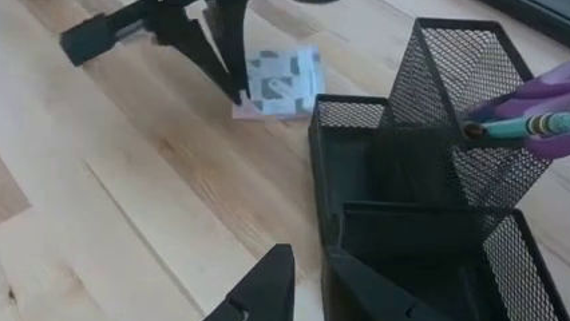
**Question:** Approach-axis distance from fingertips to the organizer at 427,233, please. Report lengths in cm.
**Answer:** 12.6

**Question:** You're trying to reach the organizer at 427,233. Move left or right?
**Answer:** right

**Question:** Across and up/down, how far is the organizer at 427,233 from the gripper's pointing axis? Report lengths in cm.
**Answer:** 8.1 right and 5.6 down

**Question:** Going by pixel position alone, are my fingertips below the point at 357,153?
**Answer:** yes

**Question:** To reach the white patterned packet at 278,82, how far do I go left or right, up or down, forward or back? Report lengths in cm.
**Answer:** 0.1 left, 1.2 up and 26.7 forward

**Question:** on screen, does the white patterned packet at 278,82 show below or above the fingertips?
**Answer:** above

